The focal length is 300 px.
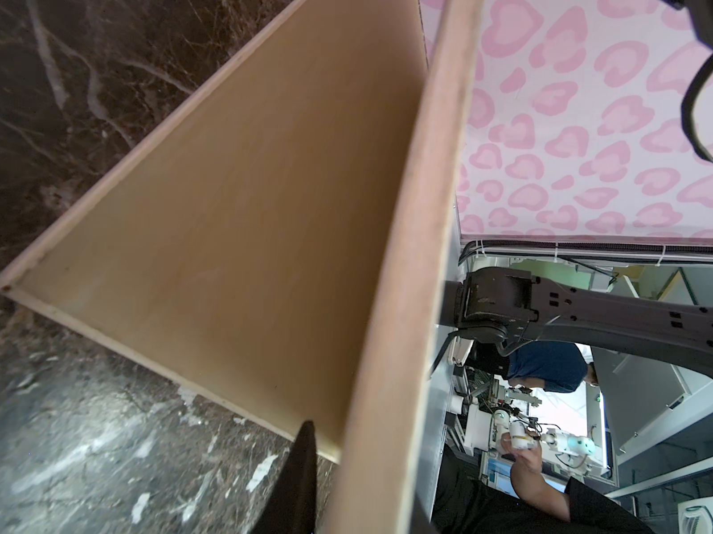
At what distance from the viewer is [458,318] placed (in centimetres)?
41.0

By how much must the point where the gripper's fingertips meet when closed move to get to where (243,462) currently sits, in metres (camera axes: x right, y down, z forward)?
(-0.065, 0.063, 0.086)

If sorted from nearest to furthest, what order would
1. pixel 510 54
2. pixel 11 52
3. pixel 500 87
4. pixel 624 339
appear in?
pixel 11 52 < pixel 624 339 < pixel 510 54 < pixel 500 87

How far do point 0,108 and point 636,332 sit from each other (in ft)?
1.548

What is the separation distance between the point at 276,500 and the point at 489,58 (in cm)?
59.4

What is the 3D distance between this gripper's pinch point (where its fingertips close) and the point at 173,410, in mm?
94

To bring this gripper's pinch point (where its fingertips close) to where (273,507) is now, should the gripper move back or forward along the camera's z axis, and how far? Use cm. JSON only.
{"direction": "back", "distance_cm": 3.5}

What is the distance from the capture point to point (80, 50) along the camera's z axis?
9.7 cm

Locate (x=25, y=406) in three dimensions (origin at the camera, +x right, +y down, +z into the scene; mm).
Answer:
(-110, 43, 92)

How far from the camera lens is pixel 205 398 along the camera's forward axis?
0.153 m

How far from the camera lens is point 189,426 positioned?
147mm

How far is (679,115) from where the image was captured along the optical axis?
0.473 meters

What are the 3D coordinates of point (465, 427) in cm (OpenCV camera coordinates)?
(36.2, 50.6, 103.2)

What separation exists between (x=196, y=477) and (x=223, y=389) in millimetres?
44

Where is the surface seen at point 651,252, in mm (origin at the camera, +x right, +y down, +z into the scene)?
(588, -27, 635)

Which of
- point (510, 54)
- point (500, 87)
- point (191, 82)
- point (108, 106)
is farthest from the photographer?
point (500, 87)

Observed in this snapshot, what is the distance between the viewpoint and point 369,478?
6.8cm

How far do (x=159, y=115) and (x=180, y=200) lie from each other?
0.034m

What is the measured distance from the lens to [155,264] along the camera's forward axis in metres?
0.120

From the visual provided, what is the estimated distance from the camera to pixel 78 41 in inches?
3.79

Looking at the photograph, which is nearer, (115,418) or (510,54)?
(115,418)

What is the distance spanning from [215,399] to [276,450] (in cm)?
7.9

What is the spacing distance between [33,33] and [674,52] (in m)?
0.648

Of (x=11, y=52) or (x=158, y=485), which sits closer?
(x=11, y=52)

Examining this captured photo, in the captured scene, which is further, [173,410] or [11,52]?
[173,410]

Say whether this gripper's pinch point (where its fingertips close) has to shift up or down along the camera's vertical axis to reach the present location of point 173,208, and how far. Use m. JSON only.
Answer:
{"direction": "up", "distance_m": 0.074}

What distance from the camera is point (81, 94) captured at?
9.8cm
